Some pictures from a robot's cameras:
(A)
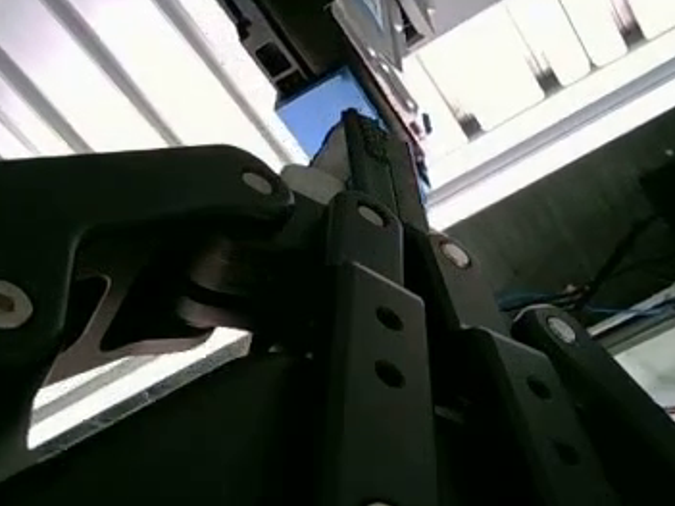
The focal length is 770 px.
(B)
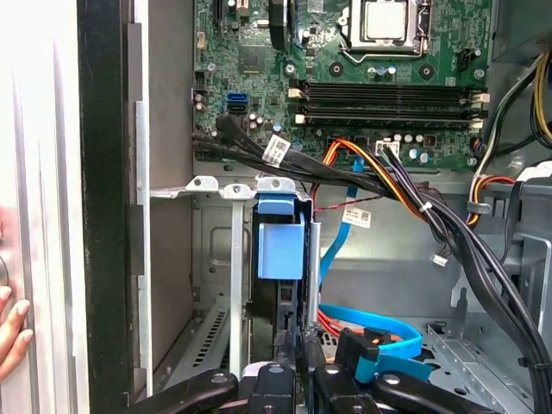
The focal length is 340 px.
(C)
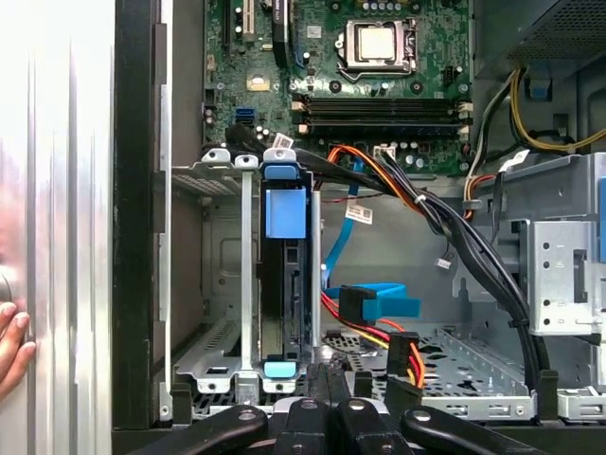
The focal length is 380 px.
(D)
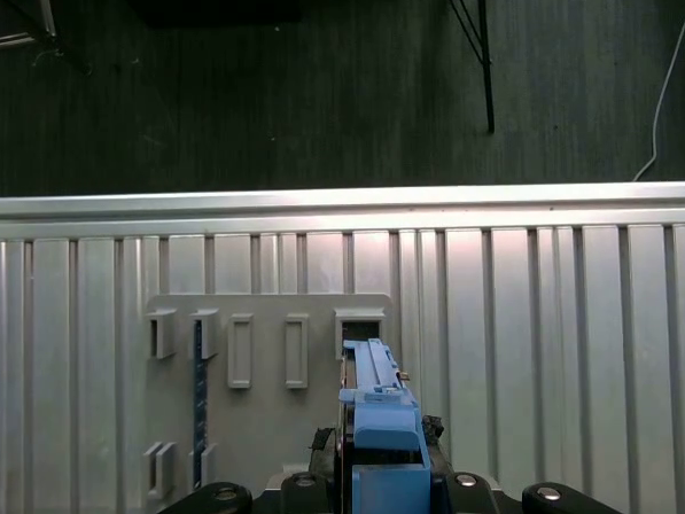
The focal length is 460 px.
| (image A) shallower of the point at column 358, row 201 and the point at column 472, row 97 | The point at column 358, row 201. |
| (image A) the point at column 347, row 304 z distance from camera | 9.4 cm. |
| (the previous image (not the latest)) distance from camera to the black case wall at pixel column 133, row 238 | 18.4 cm. |
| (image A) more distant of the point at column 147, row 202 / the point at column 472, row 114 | The point at column 472, row 114. |
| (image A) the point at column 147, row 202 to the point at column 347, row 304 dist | 3.0 cm. |
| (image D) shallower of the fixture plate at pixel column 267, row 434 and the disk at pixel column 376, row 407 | The disk. |
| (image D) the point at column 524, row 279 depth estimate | 38.7 cm. |
